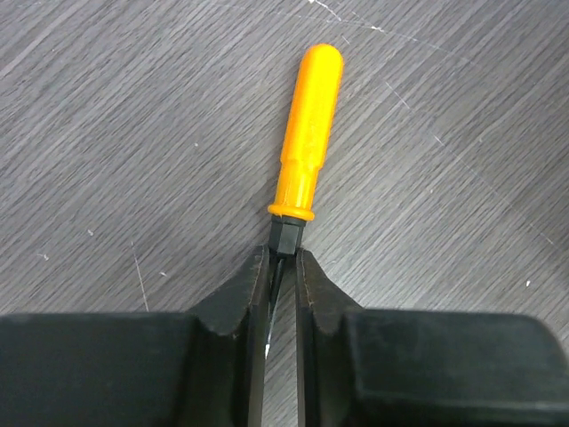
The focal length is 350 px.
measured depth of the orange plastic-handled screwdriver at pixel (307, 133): 0.137 m
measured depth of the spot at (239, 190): 0.151 m
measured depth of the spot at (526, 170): 0.163 m
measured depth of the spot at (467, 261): 0.160 m
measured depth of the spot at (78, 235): 0.146 m
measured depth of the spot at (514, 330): 0.034 m
